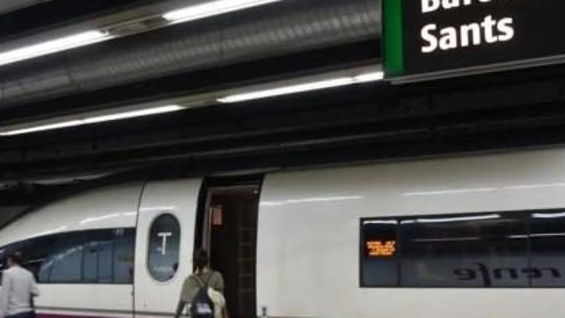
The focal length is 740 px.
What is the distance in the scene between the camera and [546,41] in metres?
3.82

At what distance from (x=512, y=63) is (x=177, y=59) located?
444 centimetres

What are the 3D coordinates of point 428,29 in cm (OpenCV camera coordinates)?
(82, -73, 417)

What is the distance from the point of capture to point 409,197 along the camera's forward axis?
7.21 metres

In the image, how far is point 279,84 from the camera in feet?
21.8

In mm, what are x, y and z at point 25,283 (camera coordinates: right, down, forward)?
(-2866, 1384, 8280)

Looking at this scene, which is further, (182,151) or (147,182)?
(182,151)

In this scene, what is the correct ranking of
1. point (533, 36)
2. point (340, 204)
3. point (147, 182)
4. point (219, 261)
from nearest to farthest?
1. point (533, 36)
2. point (340, 204)
3. point (147, 182)
4. point (219, 261)

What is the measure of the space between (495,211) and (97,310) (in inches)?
197

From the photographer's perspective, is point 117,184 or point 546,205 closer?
point 546,205

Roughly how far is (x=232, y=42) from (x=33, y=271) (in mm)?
4822

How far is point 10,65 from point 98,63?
72.0 inches

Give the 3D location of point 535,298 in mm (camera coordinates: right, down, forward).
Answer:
(2191, 1204, 6380)

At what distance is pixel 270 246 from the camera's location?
7.90 metres

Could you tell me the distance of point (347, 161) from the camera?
776 centimetres

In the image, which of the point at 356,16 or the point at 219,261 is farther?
the point at 219,261

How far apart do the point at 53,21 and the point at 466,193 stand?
4342 mm

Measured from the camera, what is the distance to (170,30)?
24.9ft

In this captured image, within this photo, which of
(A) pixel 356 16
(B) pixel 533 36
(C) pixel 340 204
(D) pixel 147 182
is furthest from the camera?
(D) pixel 147 182

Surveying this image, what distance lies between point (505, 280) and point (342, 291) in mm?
1613

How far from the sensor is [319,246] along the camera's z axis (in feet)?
24.8

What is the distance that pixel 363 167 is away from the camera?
24.9ft

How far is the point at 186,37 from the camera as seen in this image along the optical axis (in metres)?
7.45
